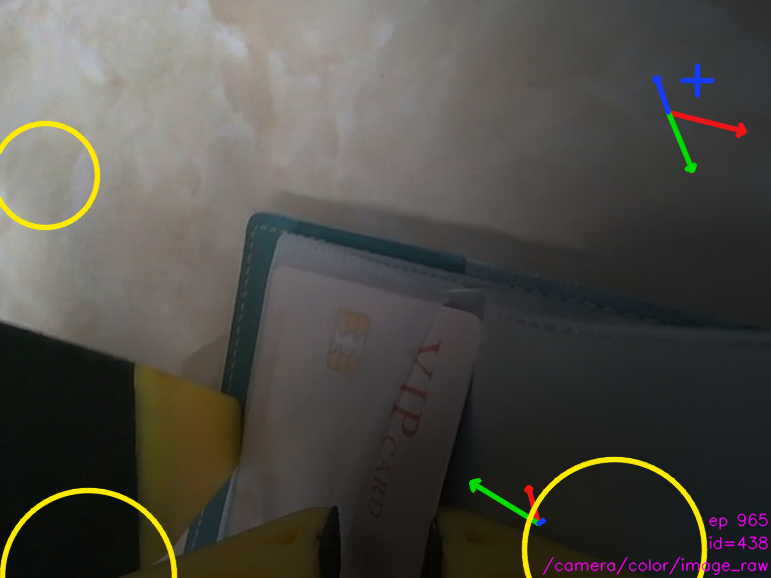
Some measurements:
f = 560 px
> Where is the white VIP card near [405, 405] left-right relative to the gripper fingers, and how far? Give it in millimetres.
5 to the right
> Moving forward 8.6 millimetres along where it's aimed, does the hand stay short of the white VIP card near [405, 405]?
Yes
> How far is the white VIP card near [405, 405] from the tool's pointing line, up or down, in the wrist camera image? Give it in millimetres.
13 up
